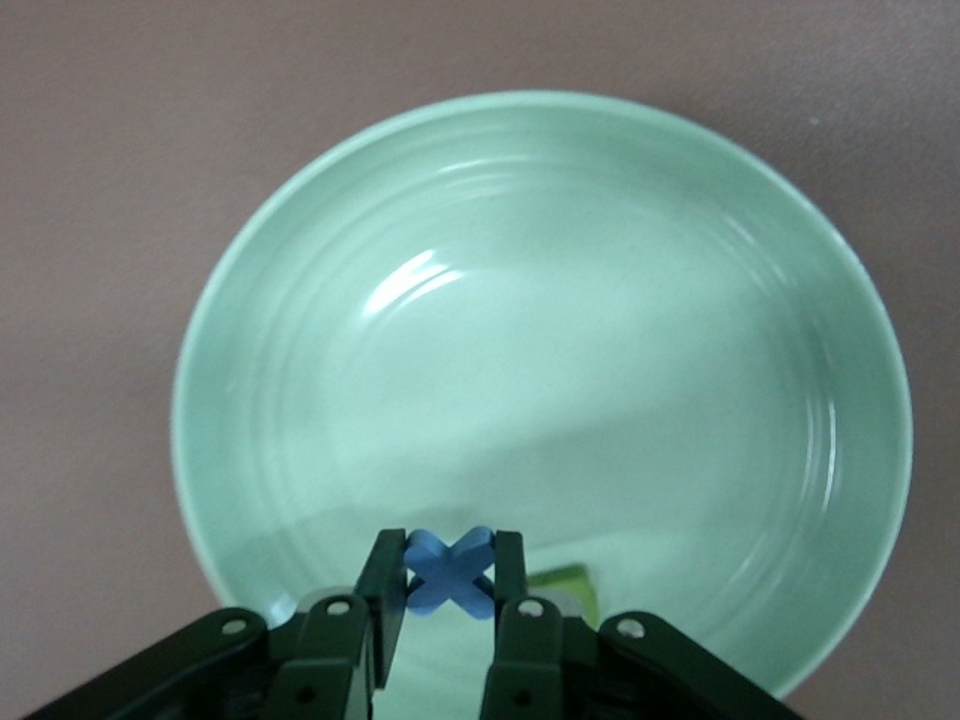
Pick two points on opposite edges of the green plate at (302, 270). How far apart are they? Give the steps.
Physical size ≈ 18.8 cm
Edges: (189, 324), (912, 429)
Size in the image = √((912 - 189)² + (429 - 324)²) = 731 px
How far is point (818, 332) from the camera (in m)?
0.153
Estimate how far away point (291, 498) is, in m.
0.189
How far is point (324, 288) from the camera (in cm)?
17.0
